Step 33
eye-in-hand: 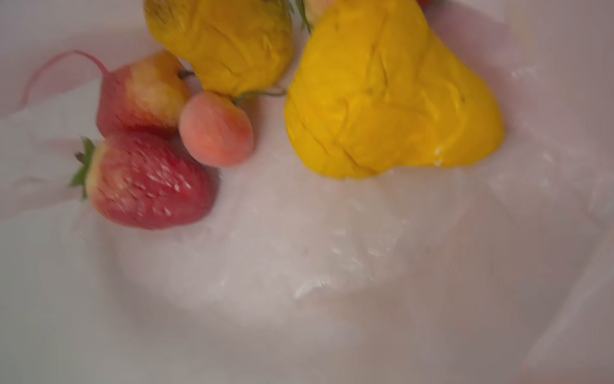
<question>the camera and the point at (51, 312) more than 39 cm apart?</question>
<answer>no</answer>
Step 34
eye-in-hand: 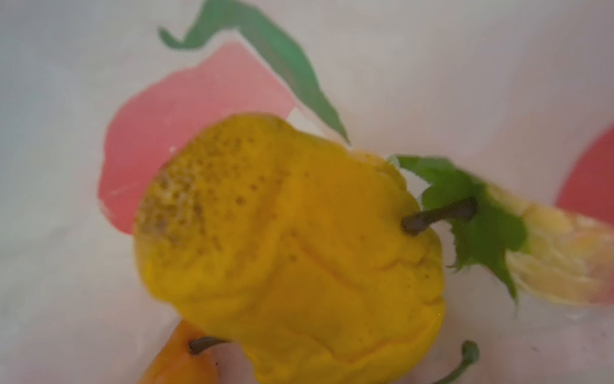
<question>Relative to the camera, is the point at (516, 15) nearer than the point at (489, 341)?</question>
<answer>no</answer>
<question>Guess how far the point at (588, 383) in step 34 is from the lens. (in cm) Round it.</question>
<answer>8</answer>
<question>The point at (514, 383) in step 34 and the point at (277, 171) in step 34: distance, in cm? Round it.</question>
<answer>8</answer>
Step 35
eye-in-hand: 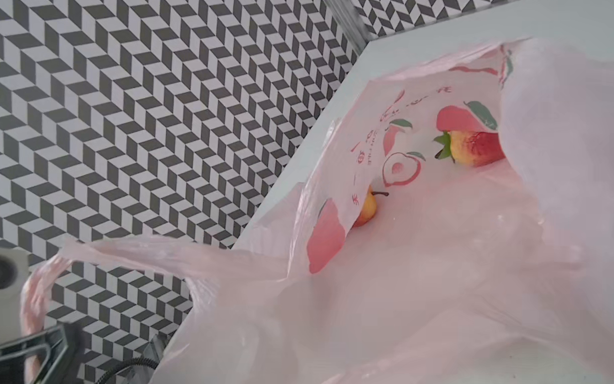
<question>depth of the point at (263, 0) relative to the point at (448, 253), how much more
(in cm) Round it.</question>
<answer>34</answer>
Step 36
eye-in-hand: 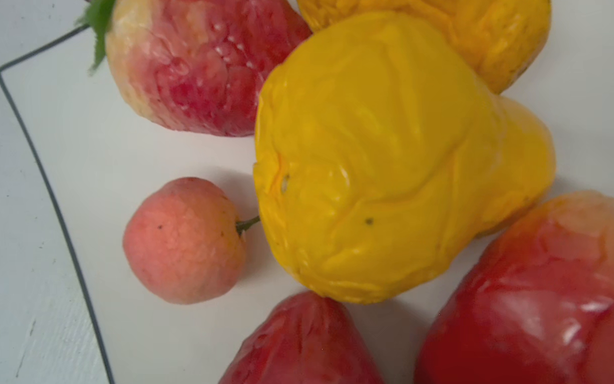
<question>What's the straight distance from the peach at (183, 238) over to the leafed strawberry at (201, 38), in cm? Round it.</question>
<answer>5</answer>
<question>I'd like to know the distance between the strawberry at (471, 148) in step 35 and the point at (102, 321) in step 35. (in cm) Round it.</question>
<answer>65</answer>
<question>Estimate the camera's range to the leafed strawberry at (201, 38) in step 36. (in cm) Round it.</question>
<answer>9</answer>
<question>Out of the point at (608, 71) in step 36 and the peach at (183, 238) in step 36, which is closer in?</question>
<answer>peach at (183, 238) in step 36</answer>
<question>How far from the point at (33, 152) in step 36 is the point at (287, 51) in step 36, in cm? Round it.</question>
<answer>15</answer>
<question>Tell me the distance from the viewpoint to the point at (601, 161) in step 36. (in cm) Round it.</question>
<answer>11</answer>
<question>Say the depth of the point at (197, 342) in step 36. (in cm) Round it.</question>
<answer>13</answer>
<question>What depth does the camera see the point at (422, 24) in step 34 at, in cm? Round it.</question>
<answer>15</answer>
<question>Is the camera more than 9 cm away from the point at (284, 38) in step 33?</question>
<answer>yes</answer>
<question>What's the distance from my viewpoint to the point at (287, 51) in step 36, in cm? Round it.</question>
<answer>10</answer>
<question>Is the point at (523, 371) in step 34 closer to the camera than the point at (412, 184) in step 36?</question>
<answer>no</answer>
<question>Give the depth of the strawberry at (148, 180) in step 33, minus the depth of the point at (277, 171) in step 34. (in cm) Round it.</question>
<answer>11</answer>
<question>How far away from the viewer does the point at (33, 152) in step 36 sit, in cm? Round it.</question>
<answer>16</answer>
